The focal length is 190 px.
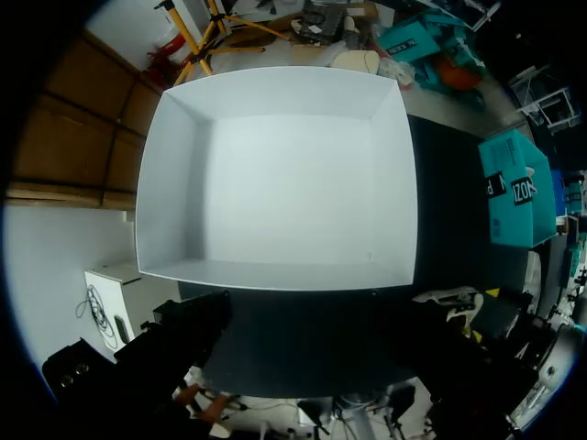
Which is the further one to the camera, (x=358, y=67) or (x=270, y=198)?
(x=358, y=67)

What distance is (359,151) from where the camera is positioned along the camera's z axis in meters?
0.341

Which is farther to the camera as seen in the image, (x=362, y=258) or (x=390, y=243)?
(x=362, y=258)

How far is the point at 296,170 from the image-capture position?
342 mm

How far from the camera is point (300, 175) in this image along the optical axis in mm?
342

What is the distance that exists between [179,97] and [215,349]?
523 millimetres

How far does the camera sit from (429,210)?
0.344 meters

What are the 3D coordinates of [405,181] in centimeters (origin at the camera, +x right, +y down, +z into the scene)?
(14.0, -5.9, 22.3)

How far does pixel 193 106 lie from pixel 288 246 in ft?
1.072

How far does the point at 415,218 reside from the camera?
0.205 meters

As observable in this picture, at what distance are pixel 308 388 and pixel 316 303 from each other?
0.808 feet

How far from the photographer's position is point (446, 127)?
0.342m

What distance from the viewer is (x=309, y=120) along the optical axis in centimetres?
34.1

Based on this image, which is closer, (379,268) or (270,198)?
(379,268)

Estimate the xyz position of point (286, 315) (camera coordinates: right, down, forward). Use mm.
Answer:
(-24, 174, 347)

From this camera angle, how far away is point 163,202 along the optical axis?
0.270 m

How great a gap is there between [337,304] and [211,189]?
1.078 ft

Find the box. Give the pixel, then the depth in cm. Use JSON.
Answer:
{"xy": [275, 173], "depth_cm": 34.2}
